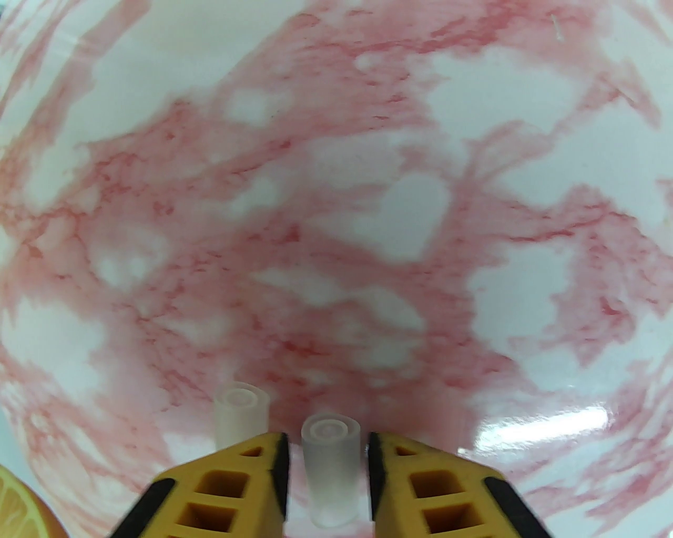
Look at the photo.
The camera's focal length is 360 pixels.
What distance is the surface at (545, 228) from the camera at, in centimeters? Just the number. 7.4
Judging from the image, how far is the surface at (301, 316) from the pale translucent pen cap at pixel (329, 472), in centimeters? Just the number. 4.5
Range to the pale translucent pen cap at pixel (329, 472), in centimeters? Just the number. 8.8
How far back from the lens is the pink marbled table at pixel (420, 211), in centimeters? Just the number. 8.0
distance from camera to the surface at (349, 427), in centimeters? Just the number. 9.1
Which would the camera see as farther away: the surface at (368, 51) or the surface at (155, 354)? surface at (155, 354)
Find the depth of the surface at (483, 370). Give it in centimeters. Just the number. 8.3
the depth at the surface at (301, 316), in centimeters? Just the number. 9.0
